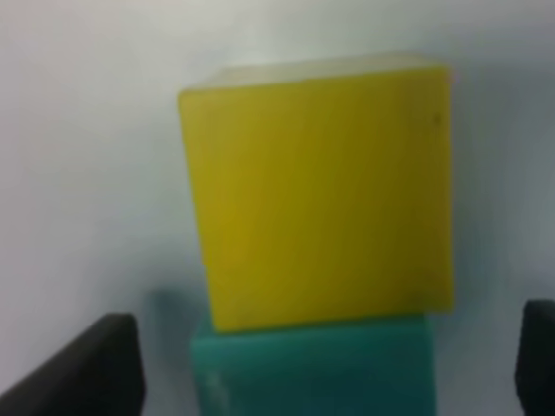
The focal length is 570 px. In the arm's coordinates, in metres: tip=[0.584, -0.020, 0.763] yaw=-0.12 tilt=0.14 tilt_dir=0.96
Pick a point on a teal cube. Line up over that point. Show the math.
Teal cube: pixel (369, 368)
Spot straight below the gripper: (322, 338)
Offset right in the image ≈ 0.006 m
Offset up in the image ≈ 0.006 m, after correcting for the viewing angle (in raw pixels, the point is below the landing spot)
Image right, in the arm's axes = (cos(yaw), sin(yaw)) = (cos(-0.12), sin(-0.12)) = (0.993, -0.120)
Image up, in the arm's axes = (-sin(yaw), cos(yaw)) = (0.120, 0.993)
Move = offset right · image right + offset up · image up = 0.006 · (0.993, -0.120) + 0.006 · (0.120, 0.993) = (0.007, 0.005) m
Goal = tip + move = (0.584, -0.020) + (0.007, 0.005) = (0.591, -0.015) m
Distance to move = √(0.007² + 0.005²) = 0.009 m
Already lined up (within 0.02 m)? 0.009 < 0.02, so yes
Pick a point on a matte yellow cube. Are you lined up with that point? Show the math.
Matte yellow cube: pixel (318, 160)
Spot straight below the gripper: (322, 338)
Offset right in the image ≈ -0.002 m
Offset up in the image ≈ 0.042 m
Image right, in the arm's axes = (cos(yaw), sin(yaw)) = (cos(-0.12), sin(-0.12)) = (0.993, -0.120)
Image up, in the arm's axes = (-sin(yaw), cos(yaw)) = (0.120, 0.993)
Move = offset right · image right + offset up · image up = -0.002 · (0.993, -0.120) + 0.042 · (0.120, 0.993) = (0.003, 0.042) m
Goal = tip + move = (0.584, -0.020) + (0.003, 0.042) = (0.587, 0.022) m
Distance to move = √(0.003² + 0.042²) = 0.042 m
Lined up (within 0.02 m)? 0.042 ≥ 0.02, so no
